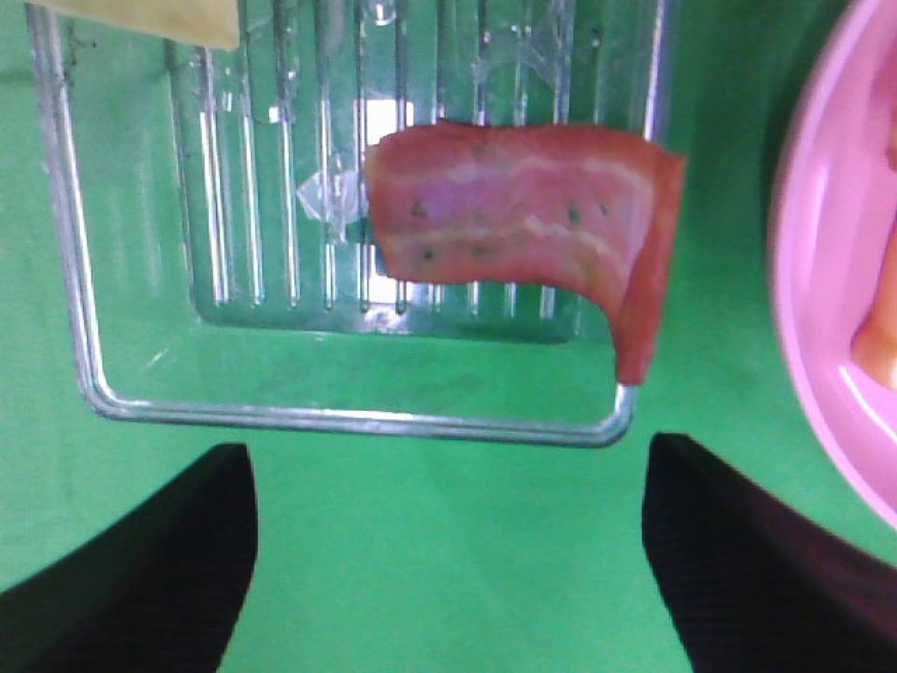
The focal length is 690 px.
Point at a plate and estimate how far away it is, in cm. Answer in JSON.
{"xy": [836, 182], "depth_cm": 18.3}
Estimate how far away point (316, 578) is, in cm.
24.2
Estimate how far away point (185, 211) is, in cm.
20.5
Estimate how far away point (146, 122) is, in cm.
19.9
